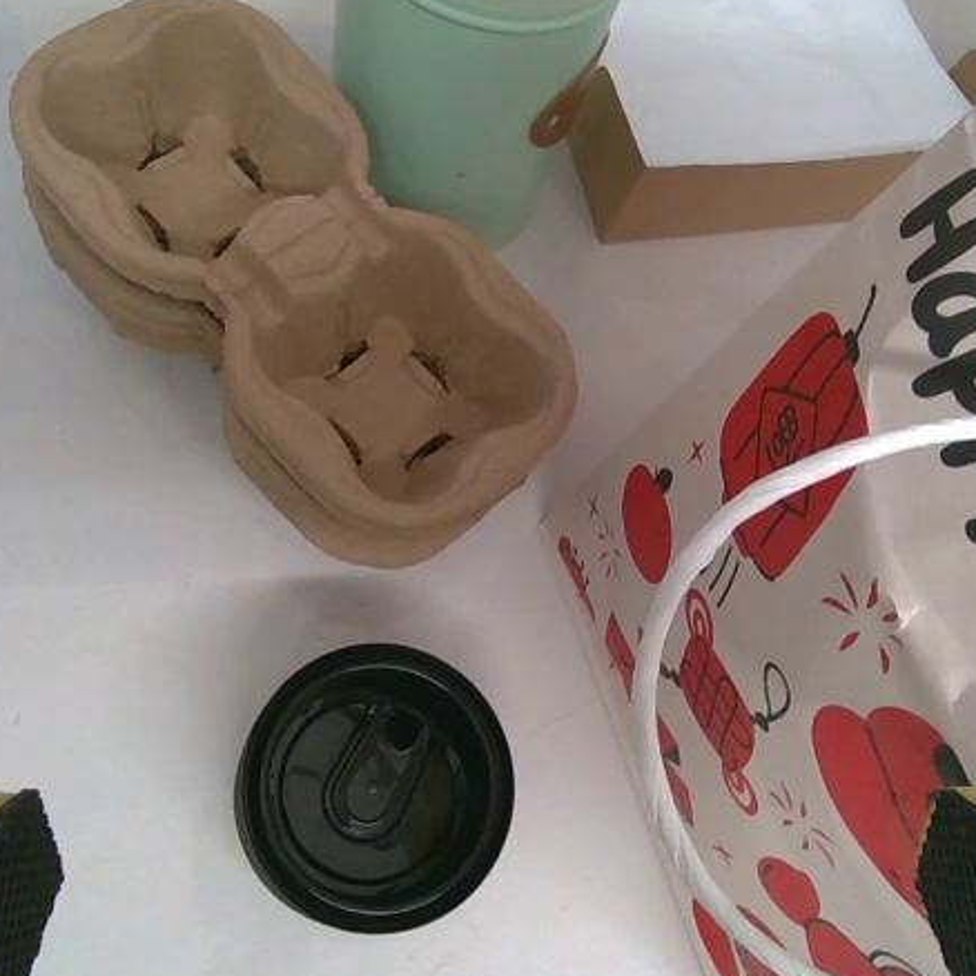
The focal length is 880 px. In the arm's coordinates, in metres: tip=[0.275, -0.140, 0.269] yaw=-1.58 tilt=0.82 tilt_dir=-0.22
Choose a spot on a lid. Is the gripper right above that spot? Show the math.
Lid: pixel (373, 801)
Spot straight below the gripper: (342, 831)
Offset right in the image: about 0.010 m
Offset up in the image: about 0.009 m
Image right, in the arm's axes = (cos(yaw), sin(yaw)) = (cos(-1.58), sin(-1.58)) = (-0.009, -1.000)
Image up, in the arm's axes = (-sin(yaw), cos(yaw)) = (1.000, -0.009)
Move = offset right * image right + offset up * image up = 0.010 * (-0.009, -1.000) + 0.009 * (1.000, -0.009) = (0.009, -0.010) m
Target = tip + move = (0.275, -0.140) + (0.009, -0.010) = (0.284, -0.150) m
Length of the move = sqrt(0.009^2 + (-0.010)^2) = 0.013 m
Lined up (within 0.02 m)? 0.013 < 0.02, so yes
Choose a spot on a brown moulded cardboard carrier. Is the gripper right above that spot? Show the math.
Brown moulded cardboard carrier: pixel (399, 382)
Spot straight below the gripper: (342, 831)
Offset right in the image: about 0.015 m
Offset up in the image: about 0.159 m
Image right, in the arm's axes = (cos(yaw), sin(yaw)) = (cos(-1.58), sin(-1.58)) = (-0.009, -1.000)
Image up, in the arm's axes = (-sin(yaw), cos(yaw)) = (1.000, -0.009)
Move = offset right * image right + offset up * image up = 0.015 * (-0.009, -1.000) + 0.159 * (1.000, -0.009) = (0.159, -0.016) m
Target = tip + move = (0.275, -0.140) + (0.159, -0.016) = (0.434, -0.156) m
Length of the move = sqrt(0.159^2 + (-0.016)^2) = 0.160 m
Lined up (within 0.02 m)? 0.160 >= 0.02, so no
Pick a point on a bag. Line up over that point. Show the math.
Bag: pixel (903, 627)
Spot straight below the gripper: (342, 831)
Offset right in the image: about 0.082 m
Offset up in the image: about 0.032 m
Image right, in the arm's axes = (cos(yaw), sin(yaw)) = (cos(-1.58), sin(-1.58)) = (-0.009, -1.000)
Image up, in the arm's axes = (-sin(yaw), cos(yaw)) = (1.000, -0.009)
Move = offset right * image right + offset up * image up = 0.082 * (-0.009, -1.000) + 0.032 * (1.000, -0.009) = (0.031, -0.082) m
Target = tip + move = (0.275, -0.140) + (0.031, -0.082) = (0.306, -0.222) m
Length of the move = sqrt(0.031^2 + (-0.082)^2) = 0.088 m
Lined up before moving (within 0.02 m)? 0.088 >= 0.02, so no
